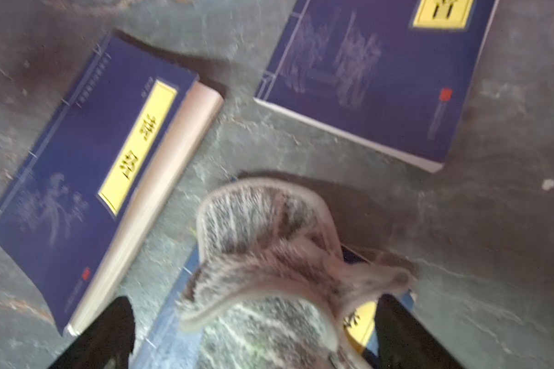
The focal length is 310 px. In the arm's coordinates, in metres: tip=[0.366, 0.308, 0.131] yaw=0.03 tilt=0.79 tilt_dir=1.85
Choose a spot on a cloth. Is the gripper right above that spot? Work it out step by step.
Cloth: at (270, 300)
Spot straight below the gripper: (282, 292)
Offset right in the image ≈ -0.007 m
Offset up in the image ≈ -0.004 m
Image right, in the arm's axes = (cos(yaw), sin(yaw)) = (cos(0.03), sin(0.03)) = (1.000, 0.030)
Image up, in the arm's axes = (-sin(yaw), cos(yaw)) = (-0.030, 1.000)
Move = offset right × image right + offset up × image up = -0.007 × (1.000, 0.030) + (-0.004) × (-0.030, 1.000) = (-0.007, -0.004) m
New position = tip + move = (0.366, 0.308) + (-0.007, -0.004) = (0.359, 0.304) m
Distance to move = √((-0.007)² + (-0.004)²) = 0.008 m
Lined up (within 0.02 m)? 0.008 < 0.02, so yes
